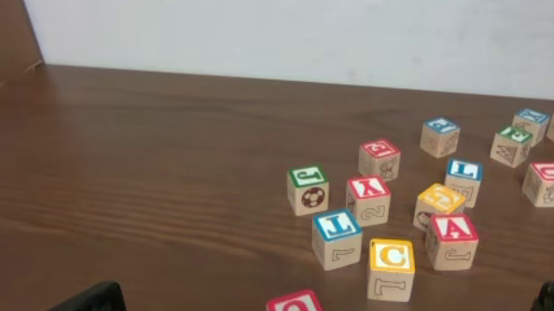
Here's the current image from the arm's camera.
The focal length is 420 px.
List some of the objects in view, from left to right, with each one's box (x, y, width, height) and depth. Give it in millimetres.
- yellow letter block: [368, 238, 48, 64]; 281 mm
- yellow letter block: [414, 183, 52, 50]; 345 mm

